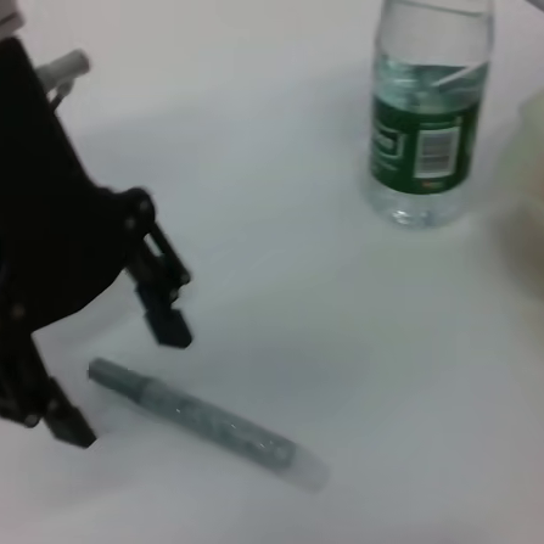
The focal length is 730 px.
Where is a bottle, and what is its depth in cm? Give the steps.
Location: (433, 43)
Edges: (373, 106), (477, 116)
Size in pixels = √((477 − 373)² + (116 − 106)²) = 104 px
Real size ≈ 5.4 cm
Distance = focal length × real size / size in pixels = 730 × 5.4 / 104 = 37.9 cm
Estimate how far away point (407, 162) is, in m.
0.400
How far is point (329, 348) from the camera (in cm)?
37.9
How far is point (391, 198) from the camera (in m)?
0.425
